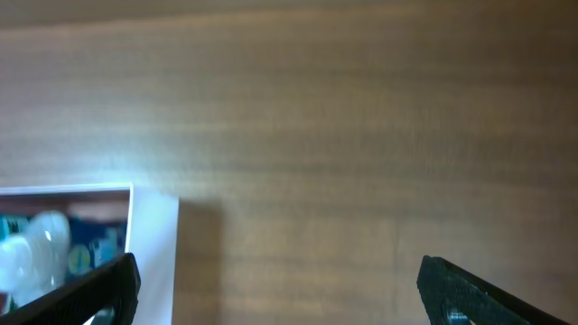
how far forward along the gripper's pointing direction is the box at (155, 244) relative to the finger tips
15.8 cm
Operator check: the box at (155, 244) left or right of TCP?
Left
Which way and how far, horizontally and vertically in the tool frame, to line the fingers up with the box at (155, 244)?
Left by 13.2 cm; down by 12.5 cm
